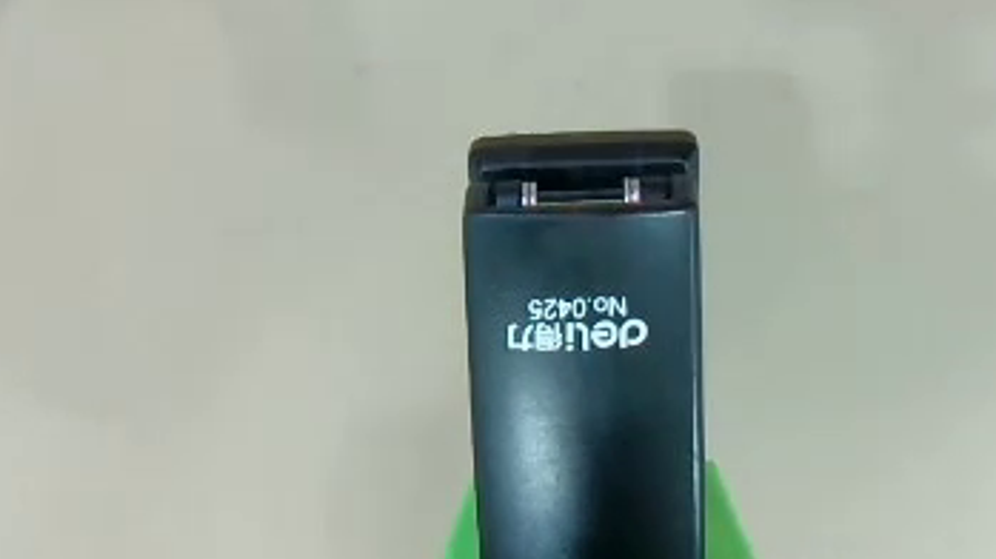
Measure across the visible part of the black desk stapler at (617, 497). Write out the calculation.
Physical size ≈ 2.5 cm
Edge pixels: (477, 501), (706, 496)
Size in pixels = √((706 - 477)² + (501 - 496)²) = 229 px
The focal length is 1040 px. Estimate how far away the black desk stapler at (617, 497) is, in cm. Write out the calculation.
Distance = focal length · physical size / size in pixels = 1040 · 2.5 / 229 = 11.4 cm
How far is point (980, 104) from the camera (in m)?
0.28
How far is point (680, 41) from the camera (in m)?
0.28
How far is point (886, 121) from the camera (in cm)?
28.1
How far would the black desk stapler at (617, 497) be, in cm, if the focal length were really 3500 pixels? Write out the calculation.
Distance = focal length · physical size / size in pixels = 3500 · 2.5 / 229 = 38.2 cm
